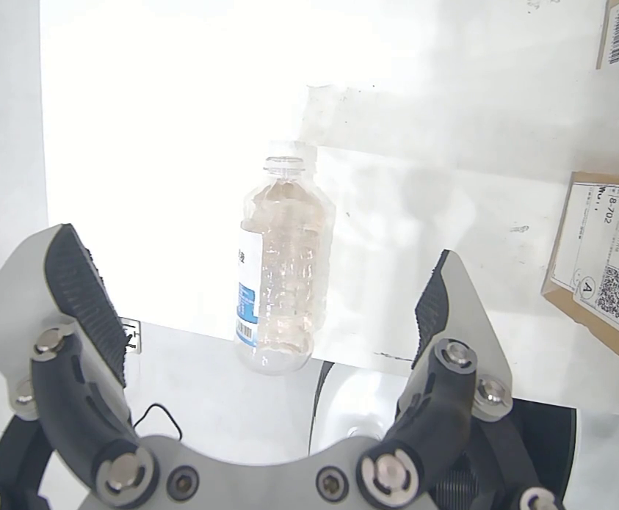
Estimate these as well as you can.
I want to know how far the point at (295,255) is from the camera. A rough figure will do. Say it as you would aloud.
twenty-four centimetres
What's the 3D distance the point at (343,457) to the point at (282,449)? A rough figure will do. Say it as you would aloud.
one hundred fourteen centimetres
Range to the point at (282,449)? A rough figure will do. Say it as you would aloud.
one hundred seven centimetres
Depth-wise, the point at (525,328) or the point at (283,394): which comes first?
the point at (525,328)
What distance separates the point at (29,58) from the camera? A rough figure will do. Say it as you would aloud.
eighty-three centimetres
Seen from the camera, which is farther off, the point at (343,457) or the point at (618,321)?
the point at (618,321)
Compute the norm of the vector from the point at (618,321) to the point at (525,328). A rough figure will do. Say it as you would aloud.
ten centimetres
